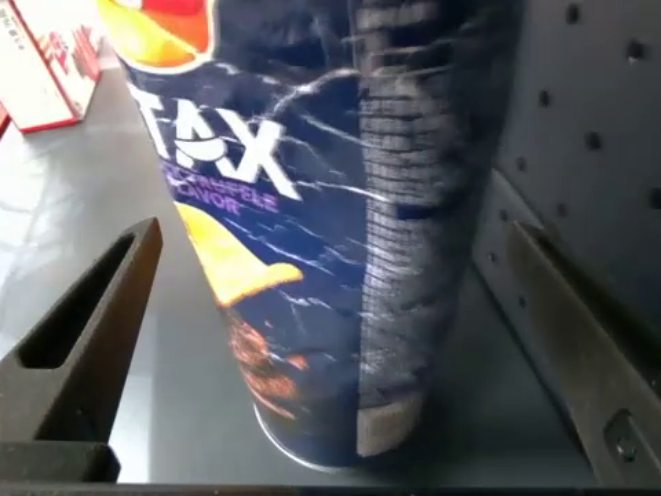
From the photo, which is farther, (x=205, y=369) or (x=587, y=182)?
(x=205, y=369)

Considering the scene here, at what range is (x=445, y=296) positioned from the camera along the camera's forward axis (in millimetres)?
97

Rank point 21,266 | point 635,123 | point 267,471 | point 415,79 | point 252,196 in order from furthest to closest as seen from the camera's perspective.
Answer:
point 21,266
point 267,471
point 635,123
point 252,196
point 415,79

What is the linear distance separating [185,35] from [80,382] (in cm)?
5.9

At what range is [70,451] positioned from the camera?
0.194 ft

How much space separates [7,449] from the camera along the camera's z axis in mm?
58

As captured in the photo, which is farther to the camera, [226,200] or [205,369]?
[205,369]

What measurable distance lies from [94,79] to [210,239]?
0.373m

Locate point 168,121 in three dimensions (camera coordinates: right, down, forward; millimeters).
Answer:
(-27, -21, 74)

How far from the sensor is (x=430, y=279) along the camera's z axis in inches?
3.46

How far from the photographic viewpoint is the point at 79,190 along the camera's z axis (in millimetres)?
280

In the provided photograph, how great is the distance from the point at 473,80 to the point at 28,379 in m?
0.081

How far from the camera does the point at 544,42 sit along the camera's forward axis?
152mm

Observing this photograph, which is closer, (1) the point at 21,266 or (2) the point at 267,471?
(2) the point at 267,471

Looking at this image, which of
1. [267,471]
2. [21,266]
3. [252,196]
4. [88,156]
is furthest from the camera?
[88,156]

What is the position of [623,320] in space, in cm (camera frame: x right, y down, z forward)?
(5.6, 1.4, 8.9)

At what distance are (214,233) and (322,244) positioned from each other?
0.024m

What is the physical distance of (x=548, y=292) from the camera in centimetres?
10.5

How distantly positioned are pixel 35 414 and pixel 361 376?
69mm

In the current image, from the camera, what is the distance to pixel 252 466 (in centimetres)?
16.7

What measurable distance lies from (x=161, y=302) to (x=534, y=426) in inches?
6.86

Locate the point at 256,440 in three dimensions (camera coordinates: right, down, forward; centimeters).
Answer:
(-2.9, 7.6, 17.4)

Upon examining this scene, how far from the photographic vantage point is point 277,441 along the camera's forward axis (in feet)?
0.536
